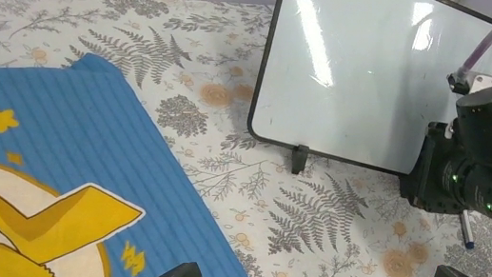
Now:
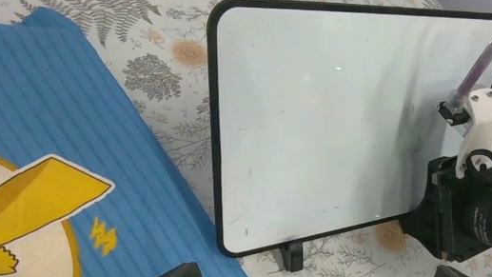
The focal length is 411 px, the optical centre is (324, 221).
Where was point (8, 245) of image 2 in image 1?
[48, 263]
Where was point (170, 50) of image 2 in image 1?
[199, 92]
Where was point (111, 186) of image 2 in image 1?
[142, 213]
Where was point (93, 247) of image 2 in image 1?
[124, 268]
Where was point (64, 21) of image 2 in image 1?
[107, 65]
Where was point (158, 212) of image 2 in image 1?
[183, 238]
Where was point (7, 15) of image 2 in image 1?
[58, 60]
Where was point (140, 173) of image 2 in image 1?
[168, 202]
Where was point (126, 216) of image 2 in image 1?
[154, 241]
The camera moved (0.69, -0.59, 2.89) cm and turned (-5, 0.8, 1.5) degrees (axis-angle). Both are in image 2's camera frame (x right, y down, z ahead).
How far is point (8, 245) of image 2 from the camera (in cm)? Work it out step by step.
Same point in image 1: (48, 263)
Lens distortion: too large to triangulate
Estimated depth ≈ 30.9 cm
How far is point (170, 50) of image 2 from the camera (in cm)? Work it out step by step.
Same point in image 1: (199, 92)
Lens distortion: small
Without the rotation = (199, 92) rotated by (5, -0.8, -1.5) degrees = (185, 54)
Shift in x = 185 − 170 = 15 px
Pixels from centre = 185 − 324 = -139 px
Depth = (focal length × move right − pixels from centre × move ahead) ÷ shift = (411 × 0.69 − (-139) × 2.89) ÷ 15 = (283.59 − (-401.71)) ÷ 15 = 685.3 ÷ 15 = 45.7 cm
